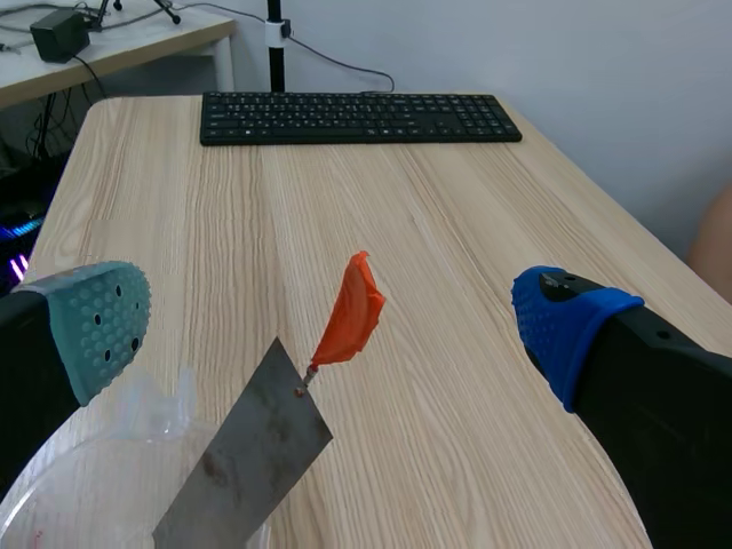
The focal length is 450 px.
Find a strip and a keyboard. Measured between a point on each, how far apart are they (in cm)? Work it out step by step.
Strip: at (246, 458), depth: about 17.4 cm
Keyboard: at (360, 118), depth: about 57.9 cm
Gap in the image plane: about 27.4 cm
Depth gap = 57.9 - 17.4 = 40.5 cm
Total distance = sqrt(gap in the image plane^2 + depth gap^2) = sqrt(27.4^2 + 40.5^2) = 48.9 cm
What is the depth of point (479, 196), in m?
0.497
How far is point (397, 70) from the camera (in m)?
0.771
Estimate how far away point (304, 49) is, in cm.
82.9
